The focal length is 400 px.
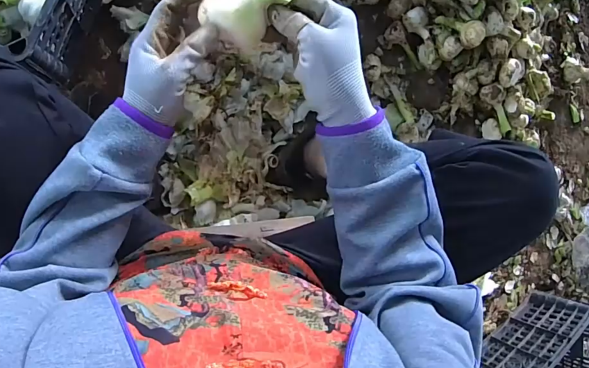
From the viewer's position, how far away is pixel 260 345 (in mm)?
253

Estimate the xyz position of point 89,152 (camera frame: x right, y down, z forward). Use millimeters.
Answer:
(-177, -25, 309)

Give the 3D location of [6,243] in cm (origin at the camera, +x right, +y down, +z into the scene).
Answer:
(-30.7, 7.7, 34.5)

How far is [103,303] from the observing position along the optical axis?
24.5cm

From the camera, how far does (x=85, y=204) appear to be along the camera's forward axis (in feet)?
1.064

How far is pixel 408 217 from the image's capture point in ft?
1.198

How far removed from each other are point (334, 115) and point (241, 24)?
0.381 feet

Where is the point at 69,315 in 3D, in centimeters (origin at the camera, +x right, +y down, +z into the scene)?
(-14.5, 9.4, 22.5)

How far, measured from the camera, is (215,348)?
0.245 m

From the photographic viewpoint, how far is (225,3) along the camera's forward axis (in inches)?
12.67

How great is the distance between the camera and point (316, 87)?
336mm

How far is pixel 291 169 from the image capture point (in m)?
0.739

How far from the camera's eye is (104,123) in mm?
319

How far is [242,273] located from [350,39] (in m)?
0.228
